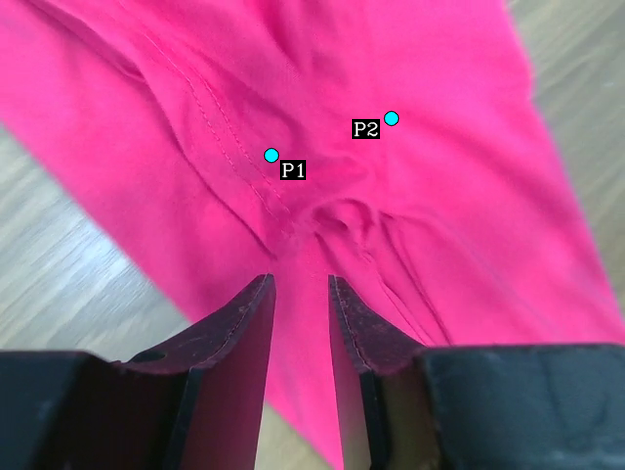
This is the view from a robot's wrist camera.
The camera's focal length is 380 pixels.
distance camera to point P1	18 cm
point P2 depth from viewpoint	19 cm
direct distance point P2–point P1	6 cm
